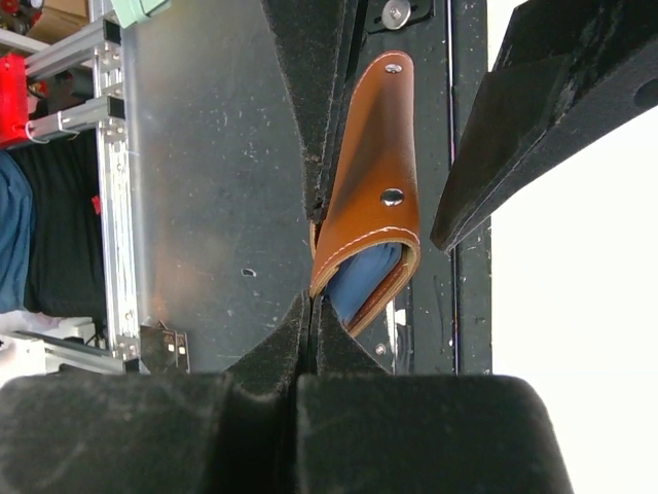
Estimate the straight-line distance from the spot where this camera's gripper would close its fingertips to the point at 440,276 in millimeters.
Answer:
270

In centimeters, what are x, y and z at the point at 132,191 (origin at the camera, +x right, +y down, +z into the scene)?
(-32.1, -9.2, 64.5)

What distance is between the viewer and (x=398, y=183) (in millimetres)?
120

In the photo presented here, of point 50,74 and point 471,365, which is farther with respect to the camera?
point 50,74

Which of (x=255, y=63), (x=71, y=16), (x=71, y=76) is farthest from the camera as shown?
(x=71, y=16)

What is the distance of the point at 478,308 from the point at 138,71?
59.5 centimetres

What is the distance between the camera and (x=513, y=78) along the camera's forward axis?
0.101m

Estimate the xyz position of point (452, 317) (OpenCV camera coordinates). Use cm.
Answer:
(11.7, 6.6, 39.1)

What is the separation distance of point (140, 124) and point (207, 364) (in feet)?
1.250

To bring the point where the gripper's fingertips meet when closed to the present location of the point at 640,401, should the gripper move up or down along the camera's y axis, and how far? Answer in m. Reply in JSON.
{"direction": "down", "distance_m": 0.101}

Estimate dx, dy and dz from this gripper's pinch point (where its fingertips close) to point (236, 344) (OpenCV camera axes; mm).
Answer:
(-121, 107, 389)

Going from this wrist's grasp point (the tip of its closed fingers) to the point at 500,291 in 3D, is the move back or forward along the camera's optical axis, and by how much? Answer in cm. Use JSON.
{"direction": "forward", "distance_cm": 21.4}

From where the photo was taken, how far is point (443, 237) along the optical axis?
0.129 metres

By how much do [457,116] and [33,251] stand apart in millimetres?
846

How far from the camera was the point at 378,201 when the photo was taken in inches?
4.55

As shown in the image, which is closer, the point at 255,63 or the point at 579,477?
the point at 579,477

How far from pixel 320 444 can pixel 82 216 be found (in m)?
0.920

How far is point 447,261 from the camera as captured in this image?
15.35 inches

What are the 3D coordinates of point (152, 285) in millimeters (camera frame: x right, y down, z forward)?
(-281, 57, 629)

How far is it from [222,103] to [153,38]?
0.599ft

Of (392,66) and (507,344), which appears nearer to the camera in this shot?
(392,66)

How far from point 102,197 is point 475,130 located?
705mm

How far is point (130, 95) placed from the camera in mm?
629

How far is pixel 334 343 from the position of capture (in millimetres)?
95

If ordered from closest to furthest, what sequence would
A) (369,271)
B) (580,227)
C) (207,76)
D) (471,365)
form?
(369,271) < (580,227) < (471,365) < (207,76)

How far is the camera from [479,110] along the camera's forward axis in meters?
0.119

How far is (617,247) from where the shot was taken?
316 millimetres
